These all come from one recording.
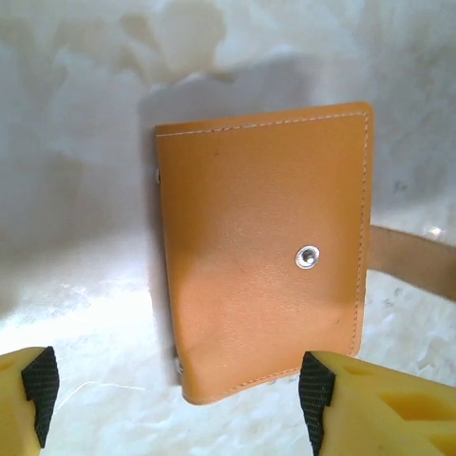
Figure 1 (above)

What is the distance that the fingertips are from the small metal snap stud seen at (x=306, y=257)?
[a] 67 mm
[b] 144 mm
[a]
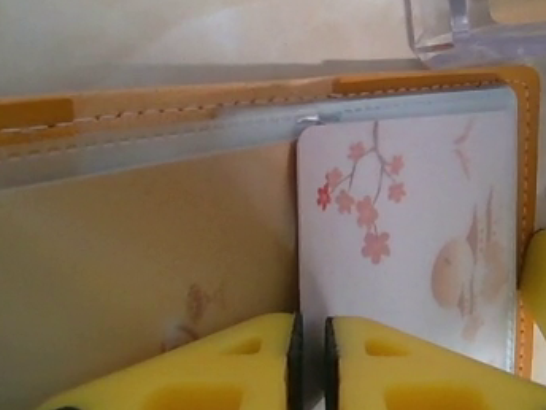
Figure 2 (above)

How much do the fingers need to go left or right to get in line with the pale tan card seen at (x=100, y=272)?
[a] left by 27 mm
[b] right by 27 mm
[a]
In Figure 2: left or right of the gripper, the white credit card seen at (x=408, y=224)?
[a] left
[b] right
[b]
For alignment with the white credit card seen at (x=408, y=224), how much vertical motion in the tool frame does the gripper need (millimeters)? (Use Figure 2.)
Up by 7 mm
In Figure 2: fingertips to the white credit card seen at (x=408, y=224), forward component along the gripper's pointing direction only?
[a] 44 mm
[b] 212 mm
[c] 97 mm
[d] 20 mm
[d]
